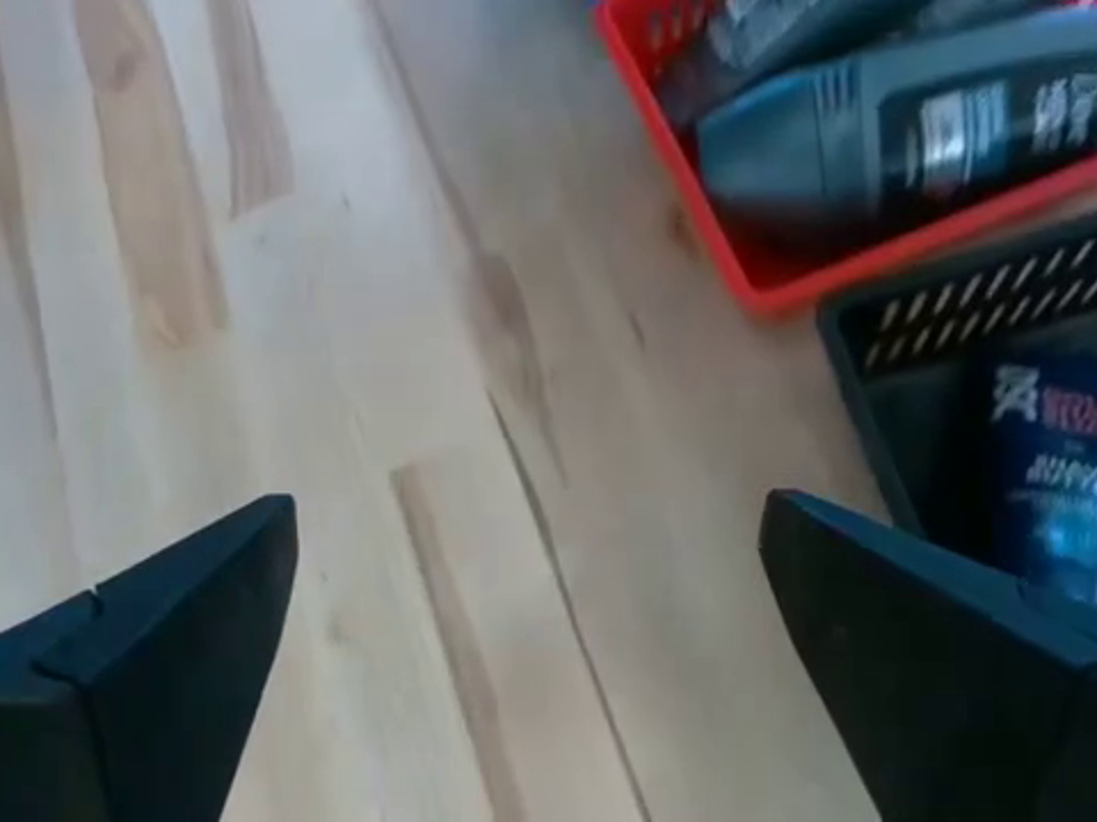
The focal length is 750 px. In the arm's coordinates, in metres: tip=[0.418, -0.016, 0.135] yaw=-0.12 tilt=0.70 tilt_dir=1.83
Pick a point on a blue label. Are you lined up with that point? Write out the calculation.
Blue label: at (1063, 471)
Where the gripper would land if lowered vertically: (640, 587)
Offset right in the image ≈ 0.107 m
Offset up in the image ≈ 0.025 m
Image right, in the arm's axes = (cos(yaw), sin(yaw)) = (cos(-0.12), sin(-0.12)) = (0.993, -0.120)
Image up, in the arm's axes = (-sin(yaw), cos(yaw)) = (0.120, 0.993)
Move = offset right * image right + offset up * image up = 0.107 * (0.993, -0.120) + 0.025 * (0.120, 0.993) = (0.109, 0.012) m
New position = tip + move = (0.418, -0.016) + (0.109, 0.012) = (0.527, -0.004) m
Distance to move = sqrt(0.109^2 + 0.012^2) = 0.110 m
Lined up (within 0.02 m)? 0.110 >= 0.02, so no
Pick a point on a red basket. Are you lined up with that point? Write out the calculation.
Red basket: at (778, 263)
Where the gripper would land if lowered vertically: (640, 587)
Offset right in the image ≈ 0.049 m
Offset up in the image ≈ 0.094 m
Image right, in the arm's axes = (cos(yaw), sin(yaw)) = (cos(-0.12), sin(-0.12)) = (0.993, -0.120)
Image up, in the arm's axes = (-sin(yaw), cos(yaw)) = (0.120, 0.993)
Move = offset right * image right + offset up * image up = 0.049 * (0.993, -0.120) + 0.094 * (0.120, 0.993) = (0.060, 0.087) m
New position = tip + move = (0.418, -0.016) + (0.060, 0.087) = (0.478, 0.071) m
Distance to move = sqrt(0.060^2 + 0.087^2) = 0.106 m
Lined up (within 0.02 m)? 0.106 >= 0.02, so no
